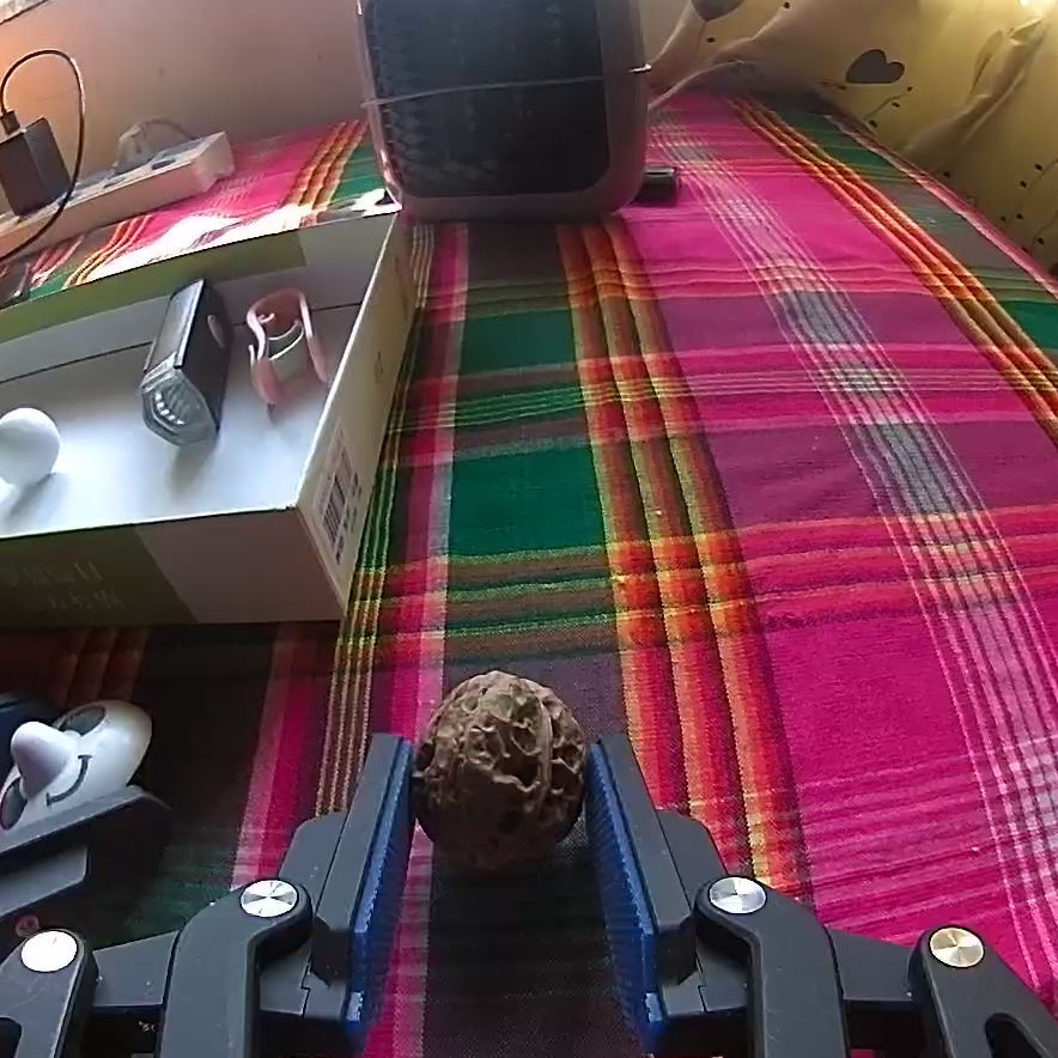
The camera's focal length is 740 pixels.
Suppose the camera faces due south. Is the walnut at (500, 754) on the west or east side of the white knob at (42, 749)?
west
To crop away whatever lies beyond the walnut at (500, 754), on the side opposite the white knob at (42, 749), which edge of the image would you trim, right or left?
right
